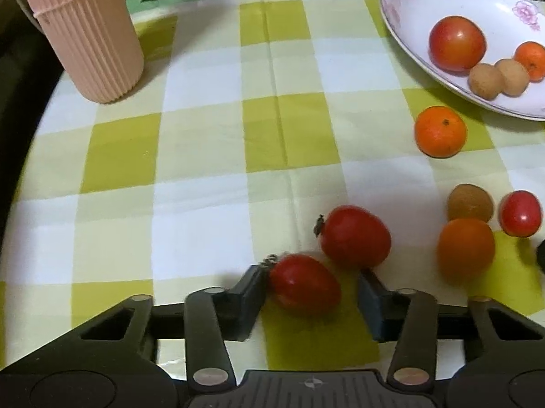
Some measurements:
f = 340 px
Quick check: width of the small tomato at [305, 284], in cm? 3.4 cm
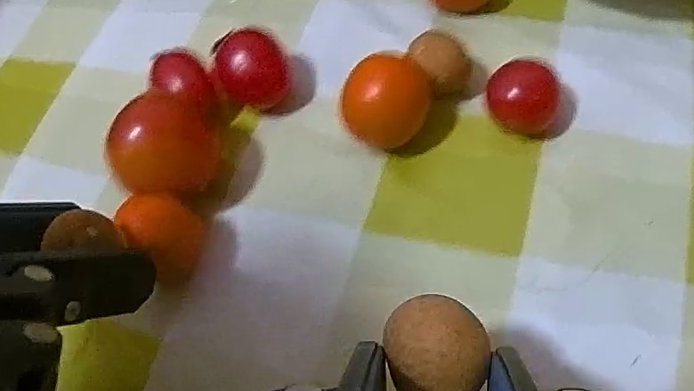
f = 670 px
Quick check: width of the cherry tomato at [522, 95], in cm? 2.9 cm
